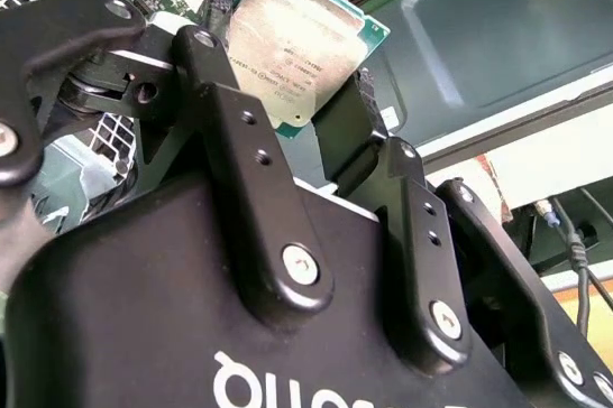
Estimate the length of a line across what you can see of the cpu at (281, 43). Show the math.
Physical span ~ 4.4 cm
Edges: (234, 11), (342, 85)
Span in the image = sqrt((342 - 234)**2 + (85 - 11)**2) = 131 px
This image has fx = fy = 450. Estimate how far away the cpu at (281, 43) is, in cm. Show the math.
Distance = focal length * physical span / span in the image = 450 * 4.4 / 131 = 15.1 cm
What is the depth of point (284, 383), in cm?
6.1
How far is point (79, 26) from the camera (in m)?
0.096
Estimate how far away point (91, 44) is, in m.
0.097
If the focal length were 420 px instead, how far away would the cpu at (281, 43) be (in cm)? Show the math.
Distance = focal length * physical span / span in the image = 420 * 4.4 / 131 = 14.1 cm
